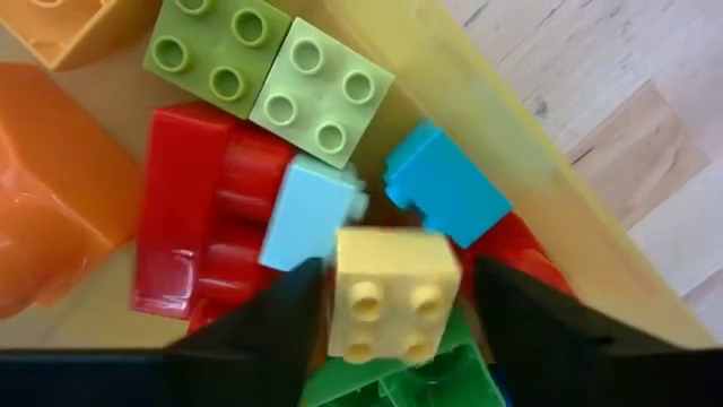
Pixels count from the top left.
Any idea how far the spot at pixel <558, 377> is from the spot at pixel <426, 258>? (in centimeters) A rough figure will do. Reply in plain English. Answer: From the spot at pixel <558, 377> to the spot at pixel <426, 258> it is 4 cm.
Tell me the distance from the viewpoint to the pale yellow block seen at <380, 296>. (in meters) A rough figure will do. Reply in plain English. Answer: The estimated depth of the pale yellow block seen at <380, 296> from the camera is 0.09 m.
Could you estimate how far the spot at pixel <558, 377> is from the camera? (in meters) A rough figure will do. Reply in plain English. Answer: From the lens, the spot at pixel <558, 377> is about 0.07 m away.
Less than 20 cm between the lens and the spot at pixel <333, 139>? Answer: yep
